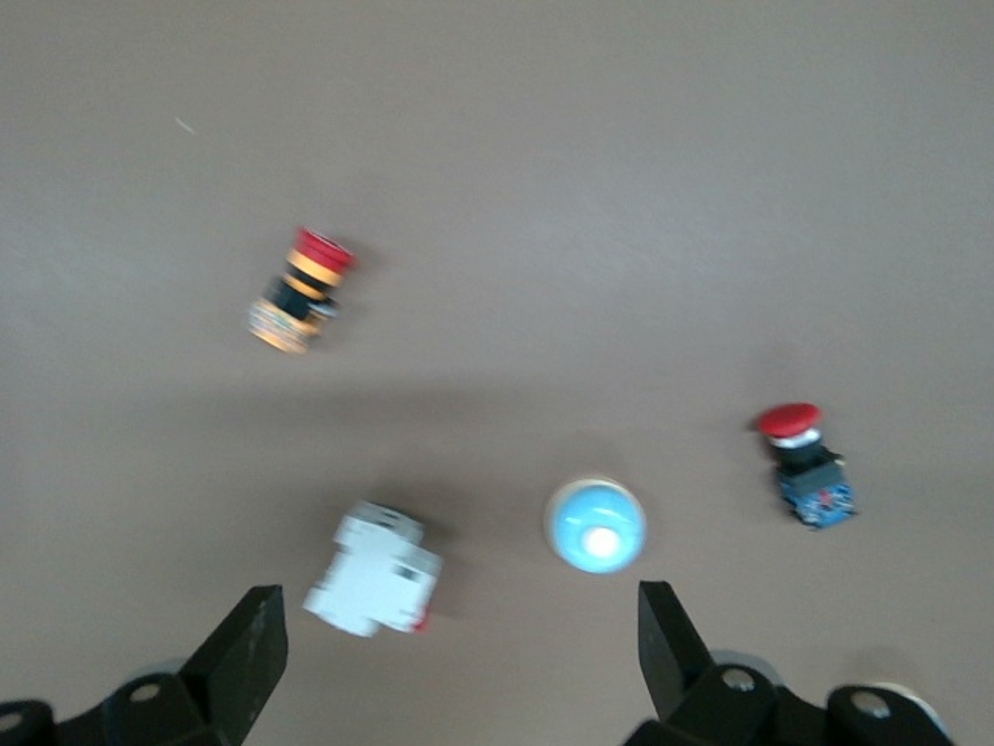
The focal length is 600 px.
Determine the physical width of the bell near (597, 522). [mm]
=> roughly 66 mm
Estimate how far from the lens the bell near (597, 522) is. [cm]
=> About 38.4 cm.
